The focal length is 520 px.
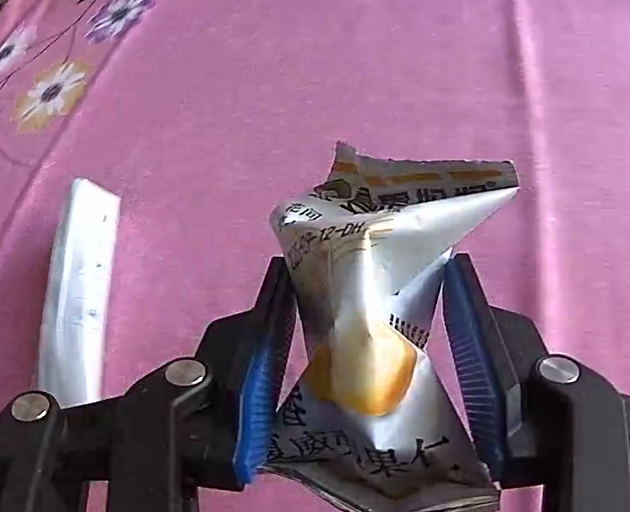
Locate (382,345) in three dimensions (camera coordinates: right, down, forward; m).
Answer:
(0.012, 0.016, 0.091)

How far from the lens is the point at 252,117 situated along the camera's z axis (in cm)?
26.5

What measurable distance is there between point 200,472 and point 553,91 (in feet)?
0.77

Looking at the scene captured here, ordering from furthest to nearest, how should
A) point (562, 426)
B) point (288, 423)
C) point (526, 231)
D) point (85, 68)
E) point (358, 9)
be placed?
1. point (85, 68)
2. point (358, 9)
3. point (526, 231)
4. point (288, 423)
5. point (562, 426)

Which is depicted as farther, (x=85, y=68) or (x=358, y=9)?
(x=85, y=68)

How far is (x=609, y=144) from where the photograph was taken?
8.14 inches

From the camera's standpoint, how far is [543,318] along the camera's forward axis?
0.18 metres

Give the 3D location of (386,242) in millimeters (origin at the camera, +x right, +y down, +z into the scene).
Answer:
(14, -2, 100)

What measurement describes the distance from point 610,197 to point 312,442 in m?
0.17

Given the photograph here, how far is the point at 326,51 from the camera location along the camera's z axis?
279 mm

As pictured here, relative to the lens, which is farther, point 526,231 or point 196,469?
point 526,231

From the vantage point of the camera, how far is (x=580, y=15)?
0.25 metres

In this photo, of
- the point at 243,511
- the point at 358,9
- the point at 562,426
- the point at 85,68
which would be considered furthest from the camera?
the point at 85,68

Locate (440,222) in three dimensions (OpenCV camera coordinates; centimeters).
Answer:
(2.4, -0.6, 10.0)

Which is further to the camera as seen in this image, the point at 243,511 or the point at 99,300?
the point at 99,300

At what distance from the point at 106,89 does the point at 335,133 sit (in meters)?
0.17

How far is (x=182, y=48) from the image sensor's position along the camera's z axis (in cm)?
31.2

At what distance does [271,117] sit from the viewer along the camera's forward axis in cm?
26.2

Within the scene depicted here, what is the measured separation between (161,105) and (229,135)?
0.06 meters

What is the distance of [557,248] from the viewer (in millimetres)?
190

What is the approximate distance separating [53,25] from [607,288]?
45.0 centimetres

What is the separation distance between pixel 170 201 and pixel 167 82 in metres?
0.09

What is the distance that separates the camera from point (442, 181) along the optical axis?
10.8cm
